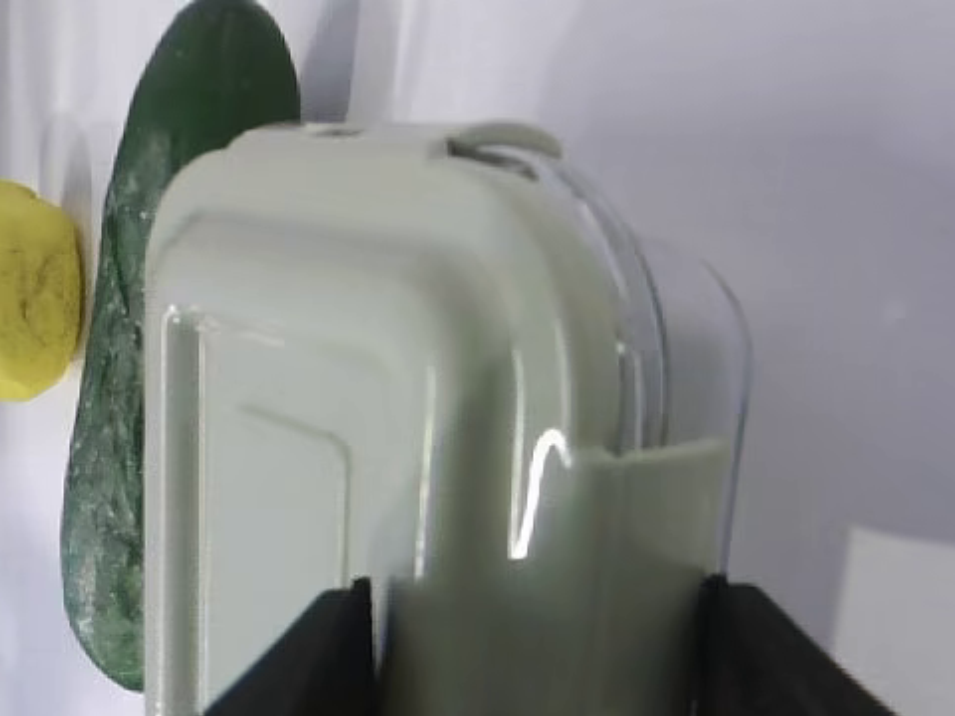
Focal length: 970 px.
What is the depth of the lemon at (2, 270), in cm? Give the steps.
Actual size ≈ 6.8 cm
Opposite edges: (2, 181), (2, 398)
Apparent size = 398 - 181 = 217 px
Distance from the camera = focal length * actual size / apparent size = 970 * 6.8 / 217 = 30.4 cm
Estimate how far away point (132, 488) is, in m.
0.229
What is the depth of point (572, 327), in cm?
9.5
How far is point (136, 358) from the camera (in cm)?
21.9
